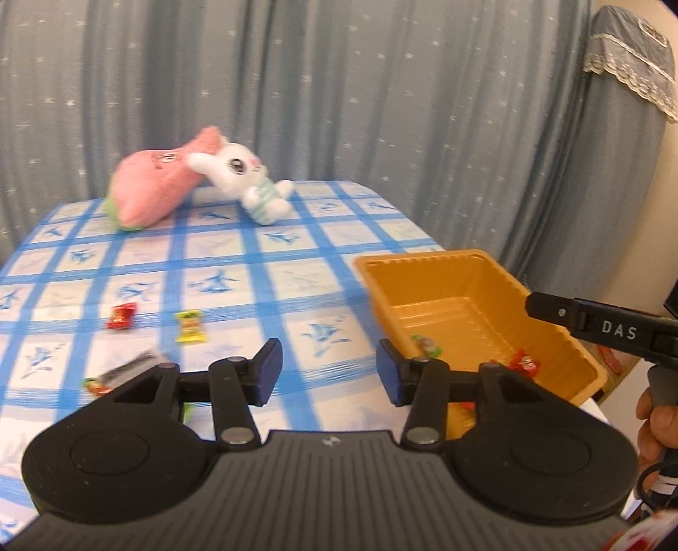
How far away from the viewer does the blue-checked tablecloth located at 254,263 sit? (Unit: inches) about 17.6 in
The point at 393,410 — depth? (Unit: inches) about 10.9 in
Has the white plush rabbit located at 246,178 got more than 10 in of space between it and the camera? yes
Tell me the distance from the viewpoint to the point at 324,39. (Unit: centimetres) about 62.7 cm
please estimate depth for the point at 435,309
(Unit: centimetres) about 41.2 cm
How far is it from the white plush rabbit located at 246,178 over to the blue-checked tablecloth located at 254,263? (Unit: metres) about 0.144 m
